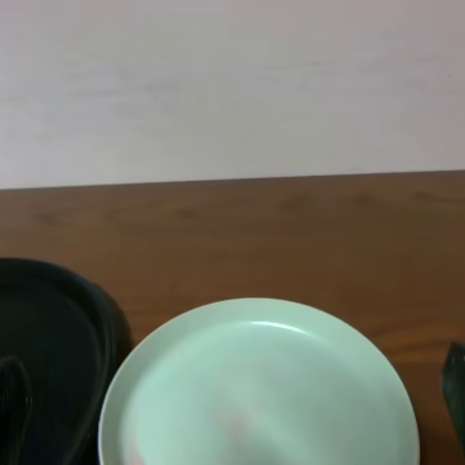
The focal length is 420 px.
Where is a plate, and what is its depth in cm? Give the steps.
Position in the image: (257, 385)
Edges: (113, 381), (401, 381)
Apparent size = 401 - 113 = 288 px
Real size: about 18.6 cm
Distance from the camera = focal length * real size / apparent size = 420 * 18.6 / 288 = 27.1 cm
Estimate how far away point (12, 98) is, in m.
0.603
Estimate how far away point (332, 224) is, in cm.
49.2
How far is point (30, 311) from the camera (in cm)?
39.1
